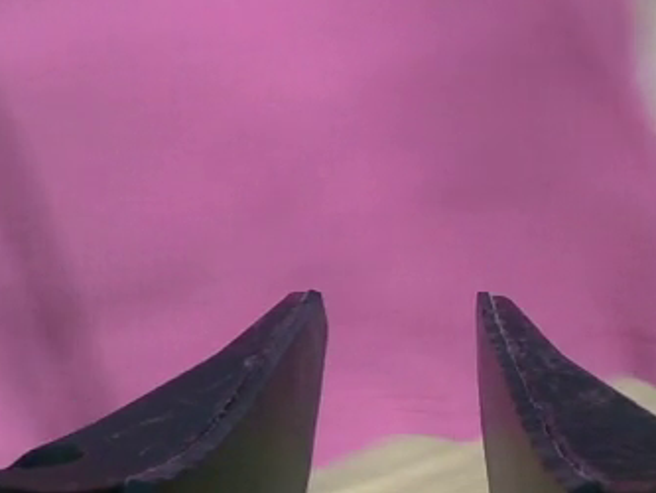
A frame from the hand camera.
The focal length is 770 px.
farther from camera (the spot at pixel [605, 340] vs the spot at pixel [278, 328]): the spot at pixel [605, 340]
estimated depth of the spot at pixel [24, 243]: 218 mm
the spot at pixel [231, 127] distance to camera: 211 mm
measured depth of the spot at pixel [355, 137]: 213 mm
camera-to-spot at pixel [497, 113] distance: 212 mm
the spot at pixel [605, 340]–the spot at pixel [497, 113] distance: 84 mm
